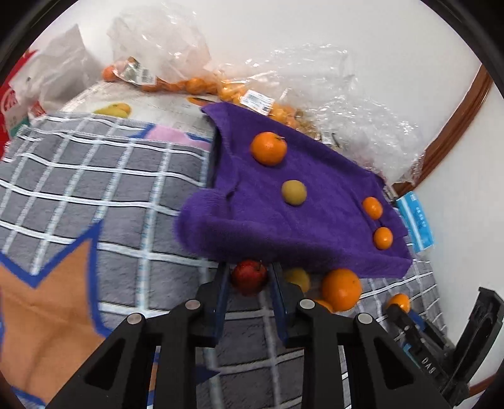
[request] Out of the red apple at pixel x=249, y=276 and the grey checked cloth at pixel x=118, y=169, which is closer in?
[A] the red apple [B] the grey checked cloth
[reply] A
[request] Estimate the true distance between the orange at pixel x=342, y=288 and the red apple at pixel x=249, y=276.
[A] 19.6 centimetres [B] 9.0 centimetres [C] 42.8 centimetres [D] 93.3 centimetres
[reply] B
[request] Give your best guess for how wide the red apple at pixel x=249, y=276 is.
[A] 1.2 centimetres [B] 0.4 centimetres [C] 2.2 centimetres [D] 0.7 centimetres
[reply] C
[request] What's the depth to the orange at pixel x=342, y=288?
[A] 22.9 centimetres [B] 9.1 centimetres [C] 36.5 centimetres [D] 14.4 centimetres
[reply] D
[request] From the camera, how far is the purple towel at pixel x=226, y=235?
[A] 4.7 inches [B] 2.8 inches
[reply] A
